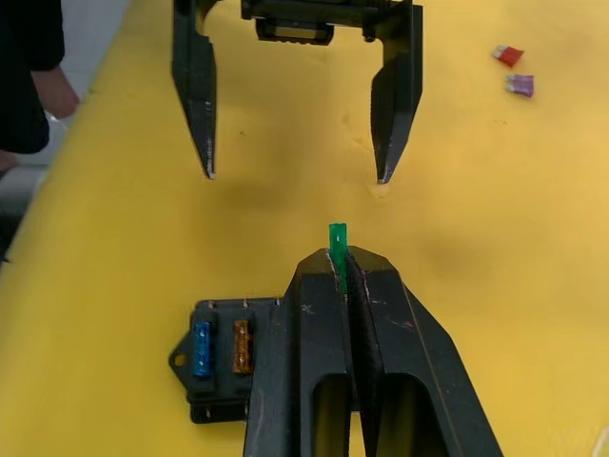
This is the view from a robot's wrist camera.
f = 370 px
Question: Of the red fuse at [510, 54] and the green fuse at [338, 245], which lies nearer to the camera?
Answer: green fuse

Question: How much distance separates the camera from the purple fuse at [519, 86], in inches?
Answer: 10.8

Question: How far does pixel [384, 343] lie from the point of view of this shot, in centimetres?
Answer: 6.3

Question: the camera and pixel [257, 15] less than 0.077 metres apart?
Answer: no

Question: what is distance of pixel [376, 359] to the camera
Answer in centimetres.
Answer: 6.1

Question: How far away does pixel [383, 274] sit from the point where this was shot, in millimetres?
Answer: 77

